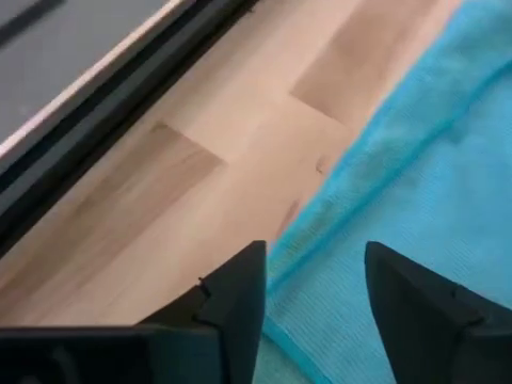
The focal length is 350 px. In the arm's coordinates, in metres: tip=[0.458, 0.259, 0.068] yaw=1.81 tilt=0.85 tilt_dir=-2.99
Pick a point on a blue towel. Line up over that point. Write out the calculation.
Blue towel: pixel (475, 180)
Going straight down, the gripper lands at: (297, 291)
Gap right in the image ≈ 0.098 m
Gap up in the image ≈ 0.060 m
Image right, in the arm's axes = (cos(yaw), sin(yaw)) = (cos(1.81), sin(1.81)) = (-0.237, 0.972)
Image up, in the arm's axes = (-sin(yaw), cos(yaw)) = (-0.972, -0.237)
Move = gap right * image right + gap up * image up = 0.098 * (-0.237, 0.972) + 0.060 * (-0.972, -0.237) = (-0.082, 0.081) m
Target = tip + move = (0.458, 0.259) + (-0.082, 0.081) = (0.376, 0.340) m
Distance to move = sqrt((-0.082)^2 + 0.081^2) = 0.115 m
Already lined up (within 0.02 m)? 0.115 >= 0.02, so no
